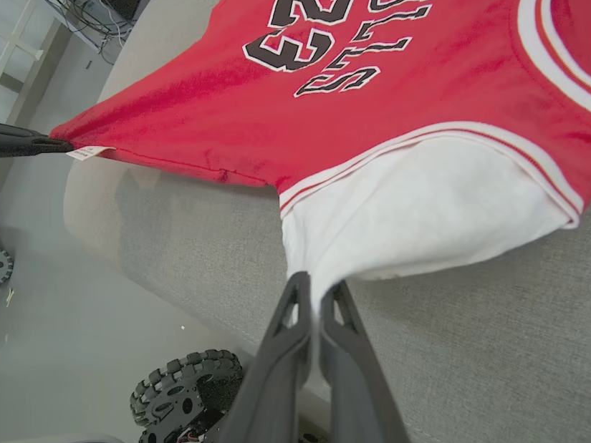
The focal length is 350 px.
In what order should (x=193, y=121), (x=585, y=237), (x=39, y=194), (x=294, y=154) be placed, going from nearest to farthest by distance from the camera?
(x=585, y=237), (x=294, y=154), (x=193, y=121), (x=39, y=194)

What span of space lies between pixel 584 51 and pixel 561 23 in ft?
0.07

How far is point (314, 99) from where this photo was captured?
0.25 meters

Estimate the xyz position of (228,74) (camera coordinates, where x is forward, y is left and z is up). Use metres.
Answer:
(0.316, 0.060, 0.131)

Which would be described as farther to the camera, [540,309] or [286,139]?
[286,139]

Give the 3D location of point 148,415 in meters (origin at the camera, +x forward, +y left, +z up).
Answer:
(0.574, 0.237, -0.315)

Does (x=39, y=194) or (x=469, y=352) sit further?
(x=39, y=194)

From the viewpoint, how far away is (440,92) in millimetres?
194

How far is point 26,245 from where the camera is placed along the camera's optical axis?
1650mm

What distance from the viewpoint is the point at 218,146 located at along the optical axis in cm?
27.9

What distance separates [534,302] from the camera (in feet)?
0.53

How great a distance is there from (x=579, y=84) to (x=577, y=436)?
16.1 cm

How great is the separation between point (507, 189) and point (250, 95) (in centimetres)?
22.0

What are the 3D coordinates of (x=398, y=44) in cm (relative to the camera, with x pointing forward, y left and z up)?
(23.1, -6.9, 11.9)

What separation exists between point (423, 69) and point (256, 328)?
21.1 cm

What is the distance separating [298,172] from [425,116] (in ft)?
0.27

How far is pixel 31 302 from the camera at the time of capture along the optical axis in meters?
1.47

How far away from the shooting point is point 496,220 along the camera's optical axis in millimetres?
138

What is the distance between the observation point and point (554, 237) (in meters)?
0.16

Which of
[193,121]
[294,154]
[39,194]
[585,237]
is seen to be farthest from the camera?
[39,194]

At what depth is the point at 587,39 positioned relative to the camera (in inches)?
6.72

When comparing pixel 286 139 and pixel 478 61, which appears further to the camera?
pixel 286 139

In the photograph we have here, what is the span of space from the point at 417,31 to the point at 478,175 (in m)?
0.14
